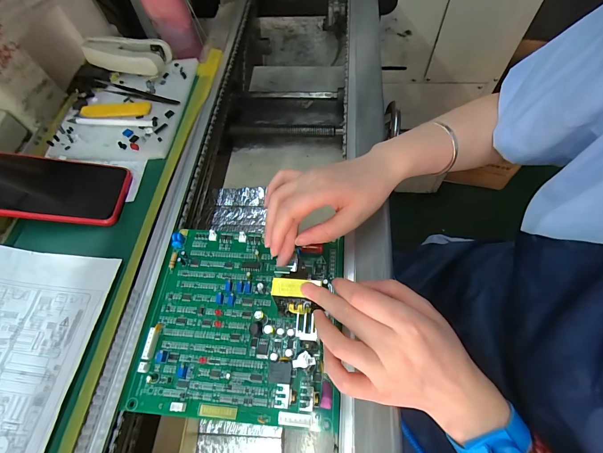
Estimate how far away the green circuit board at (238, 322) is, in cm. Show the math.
Edges: (121, 397), (338, 397)
Physical size across the line of sight ~ 19.7 cm
Size in pixels = 338 - 121 = 217 px
Focal length ~ 320 px
Depth = focal length * physical size / size in pixels = 320 * 19.7 / 217 = 29.1 cm
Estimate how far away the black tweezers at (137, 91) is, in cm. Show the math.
Edges: (96, 82), (180, 103)
Physical size across the line of sight ~ 11.8 cm
Size in pixels = sqrt((180 - 96)**2 + (103 - 82)**2) = 87 px
Depth = focal length * physical size / size in pixels = 320 * 11.8 / 87 = 43.4 cm
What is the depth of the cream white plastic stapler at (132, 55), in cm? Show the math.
Edges: (83, 54), (172, 59)
Physical size across the line of sight ~ 12.8 cm
Size in pixels = sqrt((172 - 83)**2 + (59 - 54)**2) = 89 px
Depth = focal length * physical size / size in pixels = 320 * 12.8 / 89 = 46.0 cm
